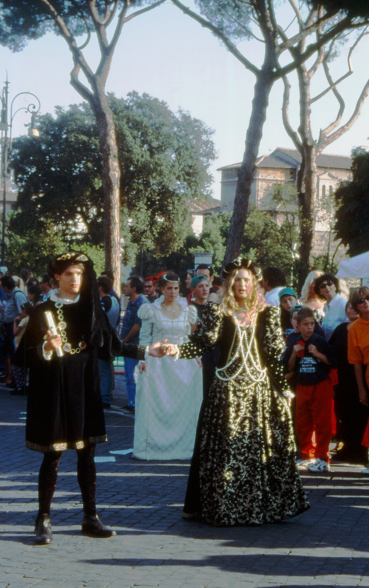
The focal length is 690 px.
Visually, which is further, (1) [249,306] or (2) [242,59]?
(2) [242,59]

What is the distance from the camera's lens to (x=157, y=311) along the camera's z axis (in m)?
7.21

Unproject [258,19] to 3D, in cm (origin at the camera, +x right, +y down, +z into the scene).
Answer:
(164, -607, 1531)

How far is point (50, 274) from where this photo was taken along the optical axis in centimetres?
457

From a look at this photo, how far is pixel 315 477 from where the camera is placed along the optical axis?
6237 mm

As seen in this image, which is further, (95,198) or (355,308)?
(95,198)

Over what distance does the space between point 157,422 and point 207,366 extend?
0.77 meters

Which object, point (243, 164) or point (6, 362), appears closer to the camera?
point (6, 362)

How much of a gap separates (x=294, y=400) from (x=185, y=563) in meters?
3.07

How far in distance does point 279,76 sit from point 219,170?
52.1 meters

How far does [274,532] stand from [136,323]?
16.5 ft

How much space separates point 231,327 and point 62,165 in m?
33.9

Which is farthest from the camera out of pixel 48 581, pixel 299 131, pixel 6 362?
pixel 299 131

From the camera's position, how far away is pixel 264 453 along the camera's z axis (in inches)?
188

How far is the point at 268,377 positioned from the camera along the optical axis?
4941mm

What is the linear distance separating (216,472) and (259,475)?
0.95ft

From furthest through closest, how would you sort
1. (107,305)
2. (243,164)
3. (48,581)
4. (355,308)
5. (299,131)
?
(299,131), (243,164), (107,305), (355,308), (48,581)

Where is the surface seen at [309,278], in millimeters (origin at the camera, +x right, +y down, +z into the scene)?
(1397, -179, 7775)

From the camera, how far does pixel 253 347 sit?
4894mm

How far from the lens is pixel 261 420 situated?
482 cm

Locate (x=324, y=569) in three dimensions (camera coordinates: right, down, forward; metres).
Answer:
(0.78, 1.55, 3.90)

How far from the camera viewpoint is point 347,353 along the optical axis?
6690 millimetres

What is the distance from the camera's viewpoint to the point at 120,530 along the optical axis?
4.65m
